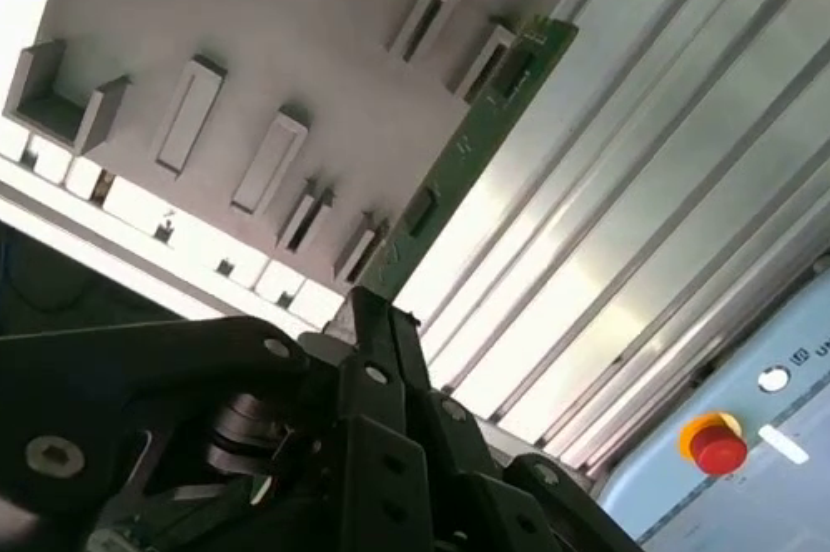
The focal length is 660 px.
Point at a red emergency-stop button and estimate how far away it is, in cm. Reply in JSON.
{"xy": [717, 448], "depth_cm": 38.0}
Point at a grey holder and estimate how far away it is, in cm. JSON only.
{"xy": [77, 128], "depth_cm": 31.7}
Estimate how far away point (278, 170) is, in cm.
33.7
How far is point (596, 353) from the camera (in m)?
0.409
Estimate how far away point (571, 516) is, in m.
0.116
